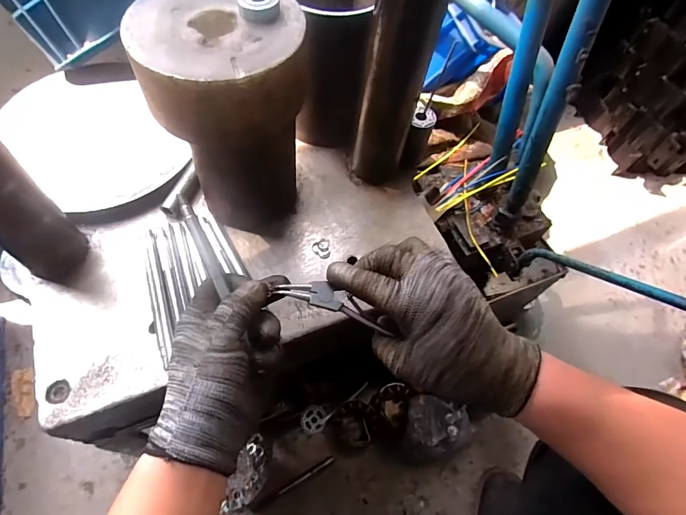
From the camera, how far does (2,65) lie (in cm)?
76.4

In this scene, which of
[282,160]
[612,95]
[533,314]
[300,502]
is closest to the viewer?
[282,160]

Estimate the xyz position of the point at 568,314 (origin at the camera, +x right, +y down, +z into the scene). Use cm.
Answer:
(51.3, 12.9, 96.4)

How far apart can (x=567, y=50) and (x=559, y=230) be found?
1151 mm

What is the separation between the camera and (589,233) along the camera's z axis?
1.348 meters

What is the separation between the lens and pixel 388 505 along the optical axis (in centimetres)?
74.7

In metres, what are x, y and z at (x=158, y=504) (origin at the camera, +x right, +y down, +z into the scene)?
(-0.120, 0.160, 0.263)

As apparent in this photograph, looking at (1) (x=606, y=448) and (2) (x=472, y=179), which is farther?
(2) (x=472, y=179)

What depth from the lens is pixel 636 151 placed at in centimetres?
115.5

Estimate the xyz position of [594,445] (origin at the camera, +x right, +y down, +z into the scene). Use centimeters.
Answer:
(18.9, 14.2, 32.3)

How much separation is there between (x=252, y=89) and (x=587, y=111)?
1.338 meters

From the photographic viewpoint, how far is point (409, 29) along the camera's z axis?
1.200ft

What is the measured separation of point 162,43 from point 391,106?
231 mm

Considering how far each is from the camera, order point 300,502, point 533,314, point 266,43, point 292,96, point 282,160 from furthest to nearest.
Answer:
1. point 533,314
2. point 300,502
3. point 282,160
4. point 292,96
5. point 266,43

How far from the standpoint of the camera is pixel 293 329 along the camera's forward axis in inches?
17.04

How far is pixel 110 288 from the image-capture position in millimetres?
438

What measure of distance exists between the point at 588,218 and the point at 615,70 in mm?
430

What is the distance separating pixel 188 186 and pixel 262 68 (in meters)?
0.235

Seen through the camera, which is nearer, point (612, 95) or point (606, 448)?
point (606, 448)

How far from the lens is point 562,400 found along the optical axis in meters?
0.326

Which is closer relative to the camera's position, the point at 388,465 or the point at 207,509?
the point at 207,509

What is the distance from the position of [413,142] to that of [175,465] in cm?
42.5

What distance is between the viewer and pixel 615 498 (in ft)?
1.086
